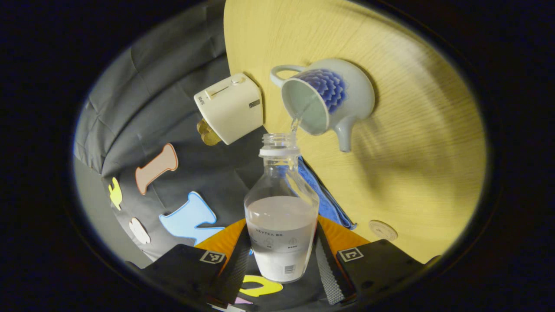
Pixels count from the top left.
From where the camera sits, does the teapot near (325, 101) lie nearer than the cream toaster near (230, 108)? yes
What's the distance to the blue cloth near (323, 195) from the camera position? 40.3 cm
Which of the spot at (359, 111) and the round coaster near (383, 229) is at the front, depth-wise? the spot at (359, 111)
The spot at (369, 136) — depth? 15.3 cm
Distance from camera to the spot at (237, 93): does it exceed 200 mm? yes
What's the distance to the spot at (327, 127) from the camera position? 10.7 cm
